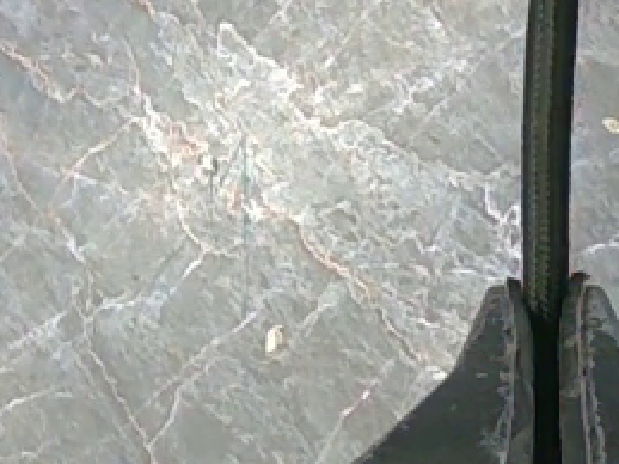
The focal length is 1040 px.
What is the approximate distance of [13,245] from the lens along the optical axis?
0.223 metres

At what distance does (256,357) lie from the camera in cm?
20.3

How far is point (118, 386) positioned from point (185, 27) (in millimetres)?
70

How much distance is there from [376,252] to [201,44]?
0.174 ft

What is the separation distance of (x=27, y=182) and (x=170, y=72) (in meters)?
0.037

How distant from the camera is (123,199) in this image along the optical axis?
8.42 inches

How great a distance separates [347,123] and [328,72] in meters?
0.010

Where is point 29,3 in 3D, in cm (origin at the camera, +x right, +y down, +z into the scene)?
(-5.3, -4.6, 22.2)

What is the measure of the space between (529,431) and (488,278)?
0.096 meters

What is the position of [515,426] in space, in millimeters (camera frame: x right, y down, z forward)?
(18, 18, 92)

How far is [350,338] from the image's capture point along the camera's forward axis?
19.6 centimetres

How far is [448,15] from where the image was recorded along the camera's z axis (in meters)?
0.188

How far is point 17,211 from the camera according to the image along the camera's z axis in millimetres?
223

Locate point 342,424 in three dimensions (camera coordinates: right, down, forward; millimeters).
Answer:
(7, 36, 197)

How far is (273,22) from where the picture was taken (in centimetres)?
20.2

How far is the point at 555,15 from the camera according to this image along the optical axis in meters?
0.119

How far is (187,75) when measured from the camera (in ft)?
0.685

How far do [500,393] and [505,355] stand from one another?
13 mm
